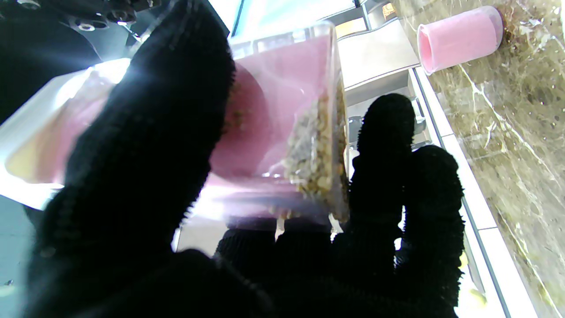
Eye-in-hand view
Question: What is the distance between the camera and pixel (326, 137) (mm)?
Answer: I'd estimate 78 millimetres.

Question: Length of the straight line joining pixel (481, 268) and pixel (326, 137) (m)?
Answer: Somewhere around 0.593 metres.

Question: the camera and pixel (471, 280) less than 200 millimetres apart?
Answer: No

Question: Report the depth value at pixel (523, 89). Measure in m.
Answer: I'd estimate 0.264 metres.

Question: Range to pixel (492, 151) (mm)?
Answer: 374 millimetres or so.

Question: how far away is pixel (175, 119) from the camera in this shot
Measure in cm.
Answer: 6.4 centimetres from the camera.

